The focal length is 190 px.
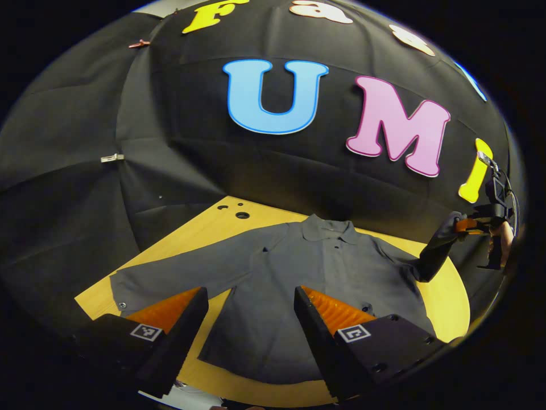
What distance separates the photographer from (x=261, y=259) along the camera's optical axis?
1.464 feet

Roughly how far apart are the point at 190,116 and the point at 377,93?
0.672 m

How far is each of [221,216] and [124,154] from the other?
0.521m

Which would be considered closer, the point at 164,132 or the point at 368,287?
the point at 368,287

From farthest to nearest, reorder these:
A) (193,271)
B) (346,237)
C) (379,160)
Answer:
(346,237), (379,160), (193,271)

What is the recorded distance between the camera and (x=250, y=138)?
0.593 m

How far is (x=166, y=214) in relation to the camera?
73.2 cm

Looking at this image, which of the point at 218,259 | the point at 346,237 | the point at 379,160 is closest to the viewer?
the point at 218,259

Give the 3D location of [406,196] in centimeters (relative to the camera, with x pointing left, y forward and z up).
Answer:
(-49.3, 53.8, 4.0)

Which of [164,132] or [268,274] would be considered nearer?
[268,274]

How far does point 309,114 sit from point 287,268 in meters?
0.503

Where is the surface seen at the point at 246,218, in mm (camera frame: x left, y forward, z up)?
(97, 666, -56)

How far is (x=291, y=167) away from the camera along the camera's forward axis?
0.620 m

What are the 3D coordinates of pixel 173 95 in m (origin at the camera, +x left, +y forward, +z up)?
(0.390, 0.539, 0.523)

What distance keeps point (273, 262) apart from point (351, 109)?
0.545m

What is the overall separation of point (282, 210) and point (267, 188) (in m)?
0.126

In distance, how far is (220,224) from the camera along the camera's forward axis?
0.607 meters

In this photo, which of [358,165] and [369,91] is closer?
[369,91]

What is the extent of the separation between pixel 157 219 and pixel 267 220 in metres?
0.502

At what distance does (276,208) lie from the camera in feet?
2.518

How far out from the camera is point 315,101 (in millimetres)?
460

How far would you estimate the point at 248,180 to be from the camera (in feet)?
2.327

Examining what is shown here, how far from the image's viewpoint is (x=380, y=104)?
39.2 centimetres
